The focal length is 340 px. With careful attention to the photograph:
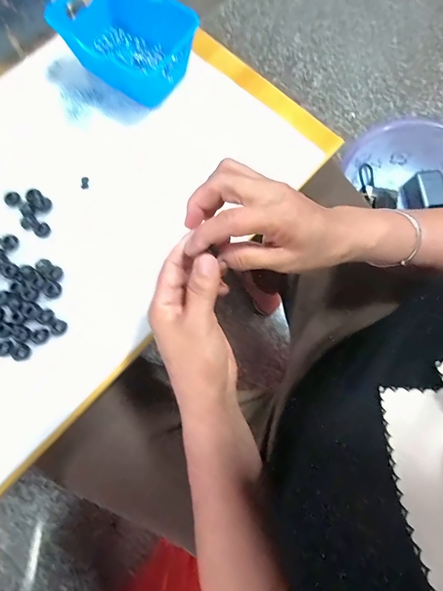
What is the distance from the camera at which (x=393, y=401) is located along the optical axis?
0.233 meters

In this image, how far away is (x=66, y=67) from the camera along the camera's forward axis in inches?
16.31

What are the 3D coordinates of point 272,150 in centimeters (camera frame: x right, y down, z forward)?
(6.3, -18.3, 41.4)

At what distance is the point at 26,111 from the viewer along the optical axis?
41.5 centimetres

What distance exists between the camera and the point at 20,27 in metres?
0.428

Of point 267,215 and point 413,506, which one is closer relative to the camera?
point 413,506

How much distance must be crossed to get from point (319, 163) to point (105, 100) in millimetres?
279

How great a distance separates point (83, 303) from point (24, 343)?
0.073m

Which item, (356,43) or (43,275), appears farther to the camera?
(356,43)

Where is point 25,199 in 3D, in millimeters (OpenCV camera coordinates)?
(-226, -111, 374)

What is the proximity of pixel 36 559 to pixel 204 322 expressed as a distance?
0.911m

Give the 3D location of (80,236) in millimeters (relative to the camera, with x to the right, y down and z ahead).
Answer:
(-169, -71, 393)

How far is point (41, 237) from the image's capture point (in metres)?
0.375

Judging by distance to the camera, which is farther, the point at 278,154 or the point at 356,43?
the point at 356,43

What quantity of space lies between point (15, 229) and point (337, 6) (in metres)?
1.205

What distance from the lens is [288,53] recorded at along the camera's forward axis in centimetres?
100.7

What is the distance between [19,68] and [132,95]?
168 mm

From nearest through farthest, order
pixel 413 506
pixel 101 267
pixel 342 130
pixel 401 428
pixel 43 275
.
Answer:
pixel 413 506 < pixel 401 428 < pixel 43 275 < pixel 101 267 < pixel 342 130

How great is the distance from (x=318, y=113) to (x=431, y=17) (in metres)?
0.515

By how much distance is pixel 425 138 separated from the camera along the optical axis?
0.648 meters

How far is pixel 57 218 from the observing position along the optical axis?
15.05 inches

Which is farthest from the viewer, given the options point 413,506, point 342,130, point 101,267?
point 342,130

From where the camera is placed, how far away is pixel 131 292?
417mm
